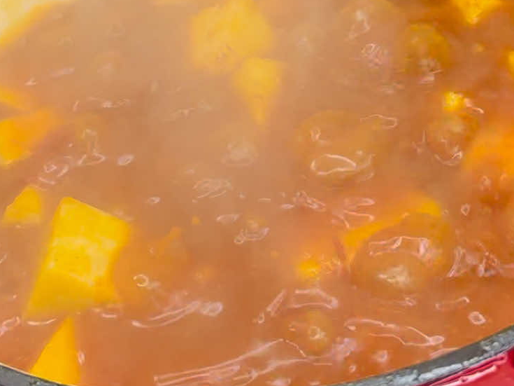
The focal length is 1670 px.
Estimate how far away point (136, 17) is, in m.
0.628
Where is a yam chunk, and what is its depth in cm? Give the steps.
Position in the image: (78, 260)
Edge pixels: (53, 314), (101, 209)
Span in the image = sqrt((101 - 53)**2 + (314 - 209)**2) = 115 px
Real span ~ 3.6 cm
Distance from the camera = focal length * real span / span in the image = 1670 * 3.6 / 115 = 52.3 cm
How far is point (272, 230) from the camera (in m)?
0.521
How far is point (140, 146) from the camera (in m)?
0.564
